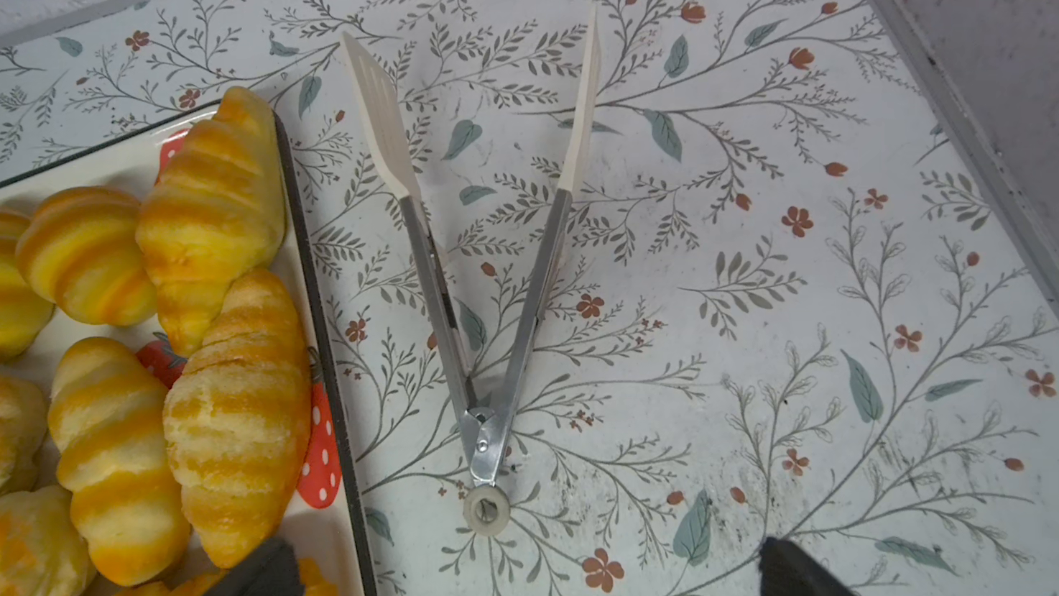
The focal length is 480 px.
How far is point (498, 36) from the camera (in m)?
0.337
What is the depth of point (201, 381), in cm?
23.4
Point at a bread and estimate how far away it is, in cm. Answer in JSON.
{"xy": [107, 396], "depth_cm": 25.3}
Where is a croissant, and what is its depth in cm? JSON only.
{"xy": [213, 219], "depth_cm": 25.7}
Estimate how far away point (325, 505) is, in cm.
25.7
